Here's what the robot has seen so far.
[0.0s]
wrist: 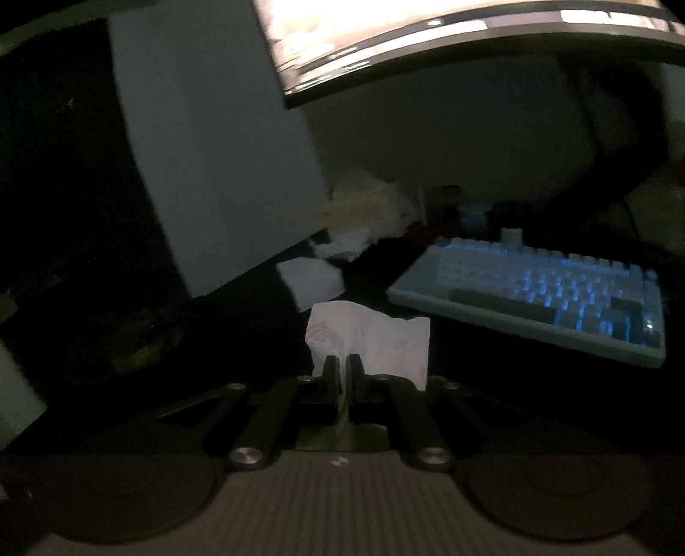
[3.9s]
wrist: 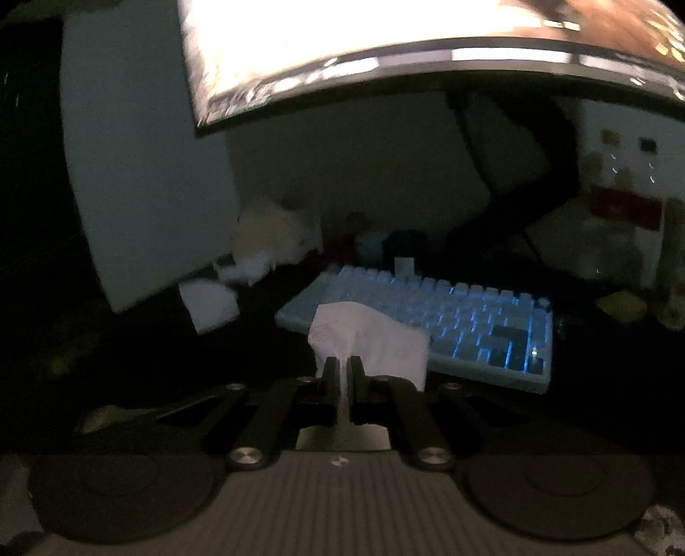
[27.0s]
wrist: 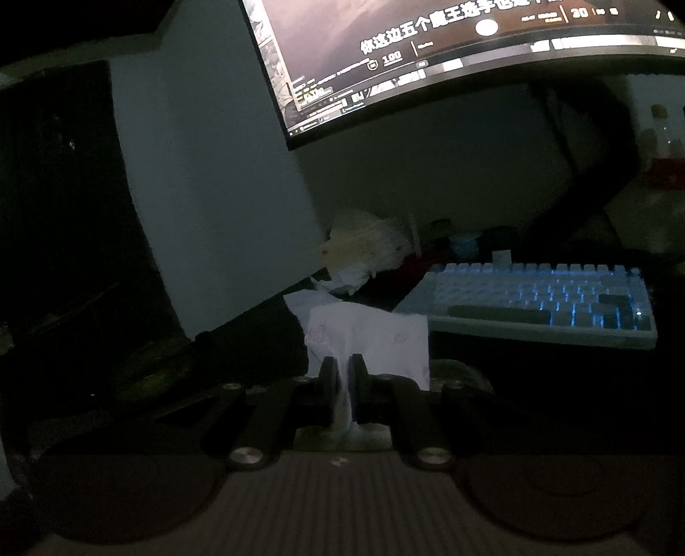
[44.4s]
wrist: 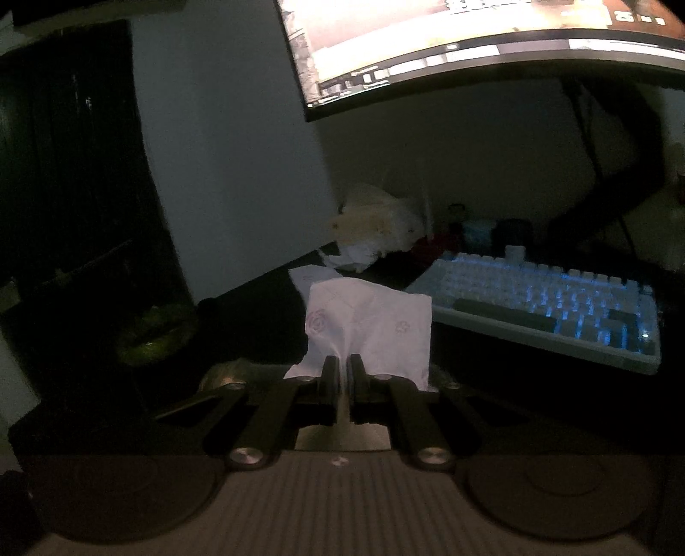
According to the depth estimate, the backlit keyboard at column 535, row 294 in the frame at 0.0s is 269 millimeters from the camera.
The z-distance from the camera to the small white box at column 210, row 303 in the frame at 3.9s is 401 millimeters.
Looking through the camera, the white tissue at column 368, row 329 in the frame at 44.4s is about 131 millimeters away.
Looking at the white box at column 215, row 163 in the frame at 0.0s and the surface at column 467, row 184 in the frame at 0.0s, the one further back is the white box at column 215, row 163 in the frame at 0.0s.
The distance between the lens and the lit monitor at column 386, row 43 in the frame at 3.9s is 212 millimeters.
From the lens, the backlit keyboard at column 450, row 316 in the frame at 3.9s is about 314 millimeters away.
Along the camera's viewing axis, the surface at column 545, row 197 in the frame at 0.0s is 417 millimeters out.
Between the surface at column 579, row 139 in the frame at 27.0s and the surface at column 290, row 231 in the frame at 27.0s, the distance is 742 millimeters.
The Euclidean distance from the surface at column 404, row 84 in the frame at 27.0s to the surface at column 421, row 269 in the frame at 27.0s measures 278 millimeters.
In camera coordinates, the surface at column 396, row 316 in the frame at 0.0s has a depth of 337 millimeters.
